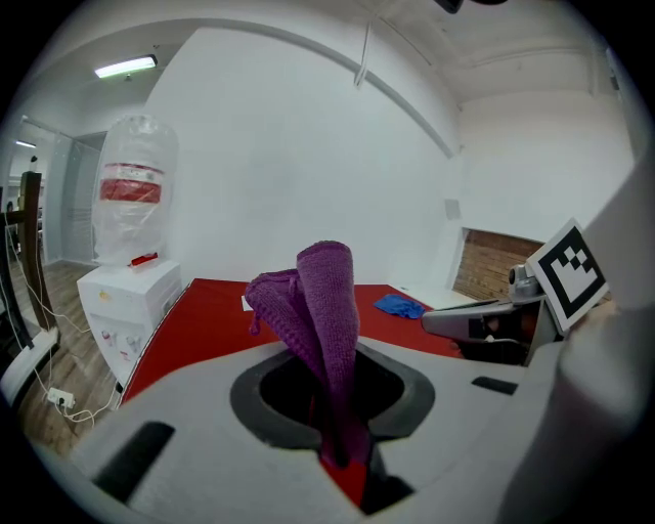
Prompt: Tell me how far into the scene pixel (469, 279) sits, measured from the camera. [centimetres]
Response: I'd say 145.2 centimetres.

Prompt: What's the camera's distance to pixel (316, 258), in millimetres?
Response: It's about 82 millimetres away.

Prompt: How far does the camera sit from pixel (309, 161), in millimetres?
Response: I'd estimate 662 millimetres.

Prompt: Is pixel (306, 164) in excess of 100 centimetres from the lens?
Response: No.

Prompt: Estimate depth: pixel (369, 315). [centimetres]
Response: Maybe 63.5 centimetres.

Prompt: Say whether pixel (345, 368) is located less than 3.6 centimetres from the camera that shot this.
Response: No.

